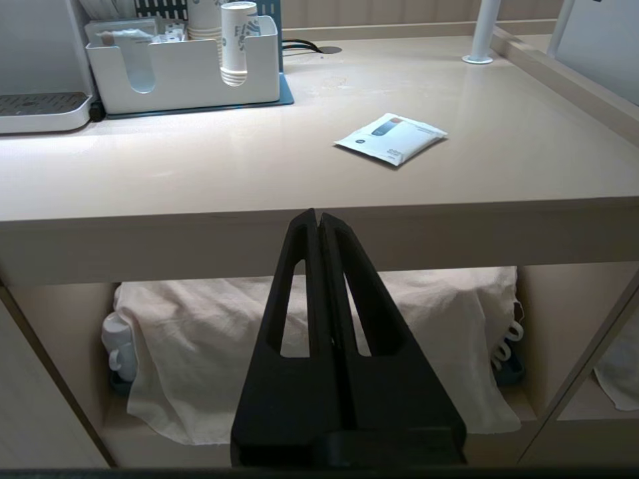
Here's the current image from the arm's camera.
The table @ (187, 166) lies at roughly 53.1 centimetres from the camera.
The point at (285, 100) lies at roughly 70.3 centimetres from the camera.
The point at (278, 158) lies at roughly 55.2 centimetres from the camera.
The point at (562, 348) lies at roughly 74.3 centimetres from the camera.
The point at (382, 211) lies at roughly 47.2 centimetres from the camera.
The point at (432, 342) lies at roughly 77.5 centimetres from the camera.
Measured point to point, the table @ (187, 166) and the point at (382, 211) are 24.7 centimetres apart.
